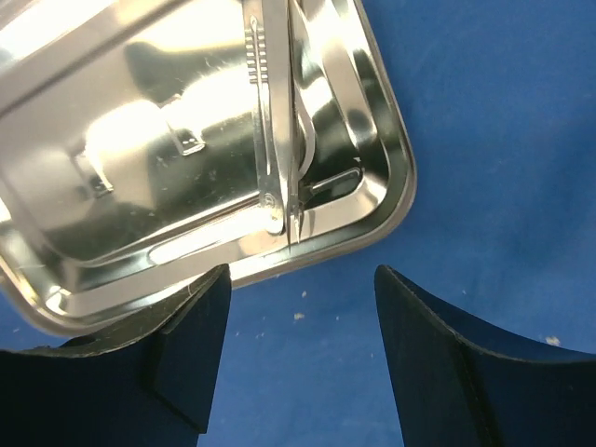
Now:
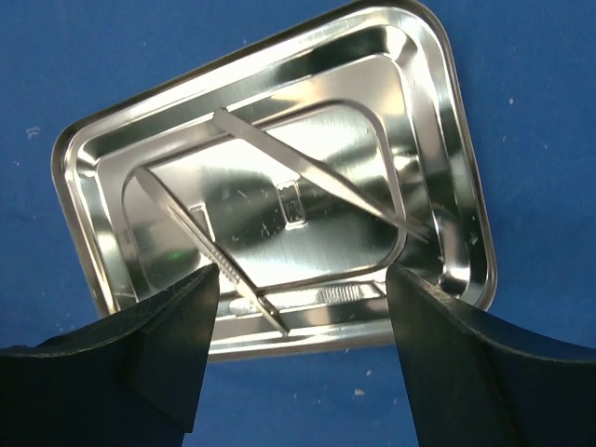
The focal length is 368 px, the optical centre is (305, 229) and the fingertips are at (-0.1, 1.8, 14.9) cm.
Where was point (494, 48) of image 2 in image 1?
out of view
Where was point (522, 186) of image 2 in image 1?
[428, 52]
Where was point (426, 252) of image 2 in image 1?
[339, 154]
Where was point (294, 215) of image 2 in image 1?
[188, 138]
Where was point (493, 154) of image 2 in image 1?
[391, 15]
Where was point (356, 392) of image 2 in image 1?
[295, 316]
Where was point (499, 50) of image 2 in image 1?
out of view
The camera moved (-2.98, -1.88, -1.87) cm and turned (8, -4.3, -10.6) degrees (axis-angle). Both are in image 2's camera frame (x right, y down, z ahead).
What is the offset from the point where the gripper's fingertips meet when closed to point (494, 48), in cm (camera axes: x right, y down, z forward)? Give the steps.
Same point in image 1: out of view, so can't triangulate
Depth ≈ 15.9 cm
Right of the camera ≈ 8.3 cm
Down from the camera ≈ -7.9 cm
From the fingertips = (right, down, depth) − fingertips = (8.3, -7.9, 15.9) − (-0.1, 1.8, 14.9) = (8.4, -9.7, 1.0) cm
If I closed now, would that point be between the fingertips? no
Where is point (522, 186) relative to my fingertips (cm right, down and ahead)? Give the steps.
Same point in image 1: (428, 52)
Lens distortion: small
With the camera's turn undone = (428, 52) rotated by (-8, 4.3, 10.6) degrees = (478, 134)
Shift in y = 134 − 186 = -52 px
Pixels from centre = 134 − 229 = -95 px
Depth = (focal length × move down − pixels from centre × move ahead) / shift = (368 × (-1.88) − (-95) × (-1.87)) / (-52) = (-691.84 − 177.65) / (-52) = -869.49 / (-52) = 16.7 cm
Right of the camera ≈ 10.0 cm
Down from the camera ≈ -2.0 cm
From the fingertips = (right, down, depth) − fingertips = (10.0, -2.0, 16.7) − (-0.1, 1.8, 14.9) = (10.1, -3.8, 1.8) cm
If I closed now, would that point be between the fingertips? no
